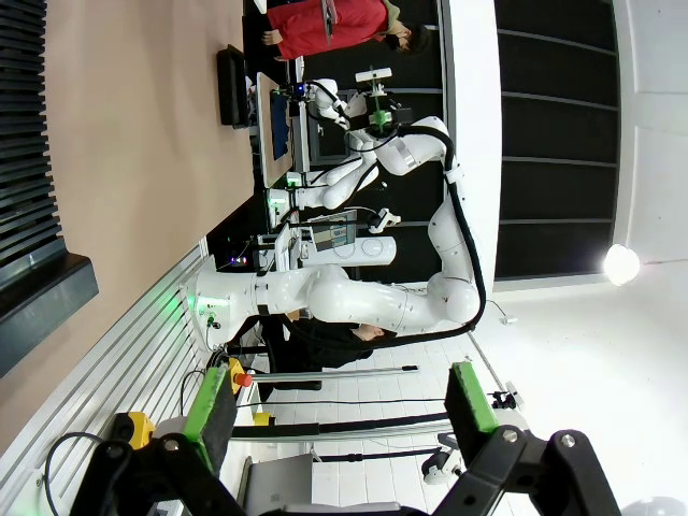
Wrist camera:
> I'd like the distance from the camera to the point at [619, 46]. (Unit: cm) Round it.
410 centimetres
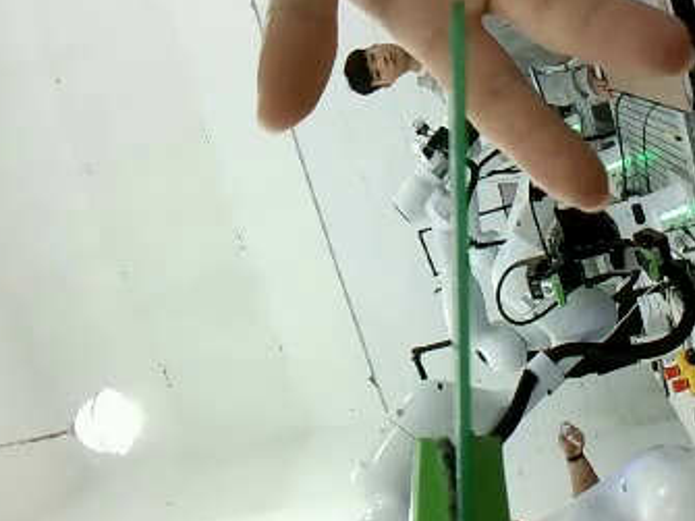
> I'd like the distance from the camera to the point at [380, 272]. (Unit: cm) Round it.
513 centimetres
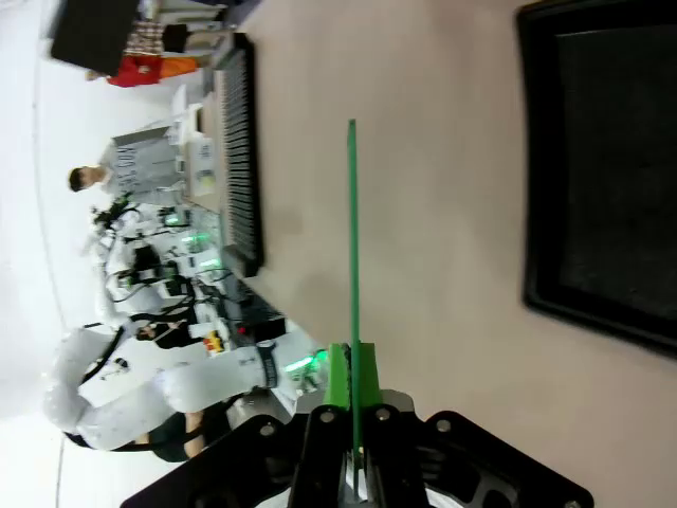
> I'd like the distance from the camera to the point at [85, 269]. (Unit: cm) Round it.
413 centimetres
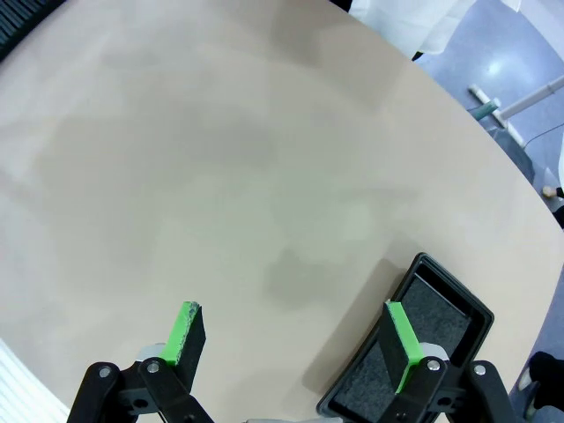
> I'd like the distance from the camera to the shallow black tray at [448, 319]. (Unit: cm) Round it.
31 centimetres
